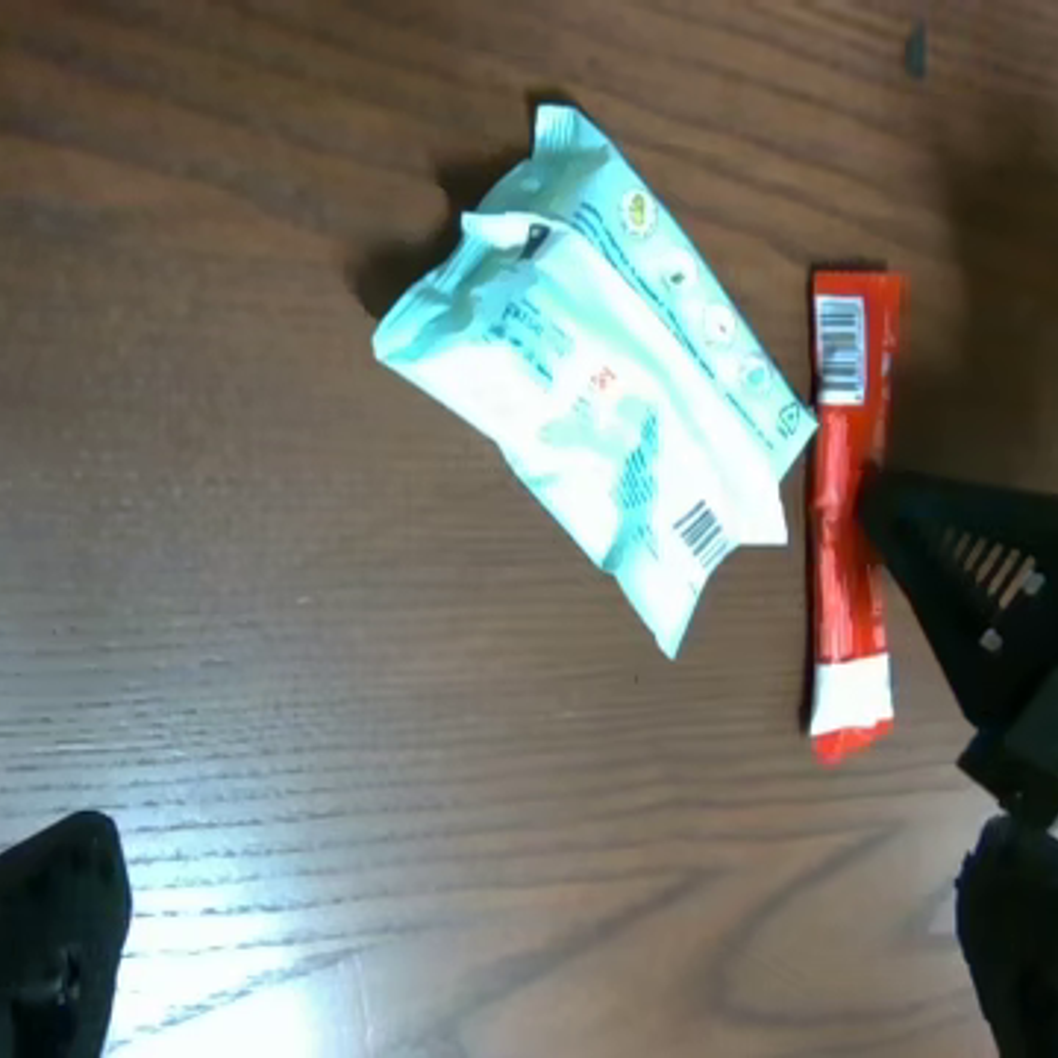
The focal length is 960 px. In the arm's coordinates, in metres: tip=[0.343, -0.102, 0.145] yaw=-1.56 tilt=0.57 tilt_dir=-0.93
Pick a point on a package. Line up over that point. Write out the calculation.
Package: pixel (571, 336)
Where the gripper would land: (239, 590)
Gap right in the image ≈ 0.074 m
Gap up in the image ≈ 0.061 m
Image right, in the arm's axes = (cos(yaw), sin(yaw)) = (cos(-1.56), sin(-1.56)) = (0.011, -1.000)
Image up, in the arm's axes = (-sin(yaw), cos(yaw)) = (1.000, 0.011)
Move = gap right * image right + gap up * image up = 0.074 * (0.011, -1.000) + 0.061 * (1.000, 0.011) = (0.062, -0.073) m
Goal = tip + move = (0.343, -0.102) + (0.062, -0.073) = (0.405, -0.175) m
Distance to move = sqrt(0.062^2 + (-0.073)^2) = 0.096 m
Lined up to begin with (within 0.02 m)? 0.096 >= 0.02, so no
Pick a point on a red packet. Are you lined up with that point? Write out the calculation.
Red packet: pixel (853, 295)
Where the gripper would land: (239, 590)
Gap right in the image ≈ 0.187 m
Gap up in the image ≈ 0.080 m
Image right, in the arm's axes = (cos(yaw), sin(yaw)) = (cos(-1.56), sin(-1.56)) = (0.011, -1.000)
Image up, in the arm's axes = (-sin(yaw), cos(yaw)) = (1.000, 0.011)
Move = gap right * image right + gap up * image up = 0.187 * (0.011, -1.000) + 0.080 * (1.000, 0.011) = (0.082, -0.186) m
Goal = tip + move = (0.343, -0.102) + (0.082, -0.186) = (0.425, -0.288) m
Distance to move = sqrt(0.082^2 + (-0.186)^2) = 0.203 m
Lined up (within 0.02 m)? 0.203 >= 0.02, so no
